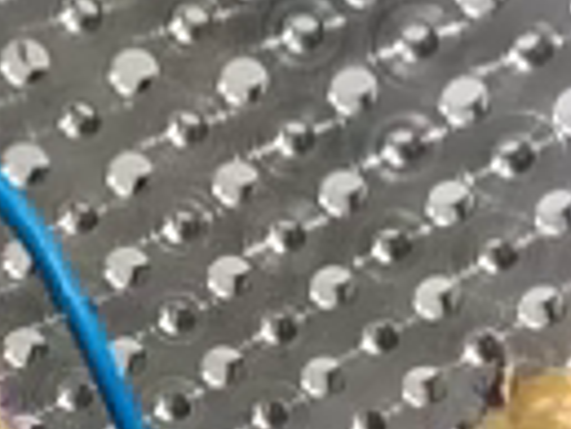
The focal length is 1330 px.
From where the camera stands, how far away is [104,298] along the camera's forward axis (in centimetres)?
25.6

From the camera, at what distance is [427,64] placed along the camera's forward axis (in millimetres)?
235

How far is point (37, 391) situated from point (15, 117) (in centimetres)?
5.8

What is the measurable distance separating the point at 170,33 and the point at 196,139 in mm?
21

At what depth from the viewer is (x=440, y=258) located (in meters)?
0.251

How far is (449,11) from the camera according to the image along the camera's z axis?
0.760ft

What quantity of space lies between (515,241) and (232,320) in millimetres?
56

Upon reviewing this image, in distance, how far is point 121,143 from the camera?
24.3cm

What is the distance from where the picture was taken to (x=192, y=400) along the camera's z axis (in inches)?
10.43

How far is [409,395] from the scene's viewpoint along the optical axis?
0.871ft

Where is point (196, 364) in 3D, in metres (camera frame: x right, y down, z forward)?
(-0.017, 0.030, 0.262)

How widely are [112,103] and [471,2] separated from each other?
0.066 m

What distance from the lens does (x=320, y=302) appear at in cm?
25.7

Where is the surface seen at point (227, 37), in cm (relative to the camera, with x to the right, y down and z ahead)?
(-1.0, -3.1, 23.5)

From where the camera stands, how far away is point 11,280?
0.255 metres

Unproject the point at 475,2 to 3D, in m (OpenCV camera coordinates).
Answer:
(0.033, -0.037, 0.231)
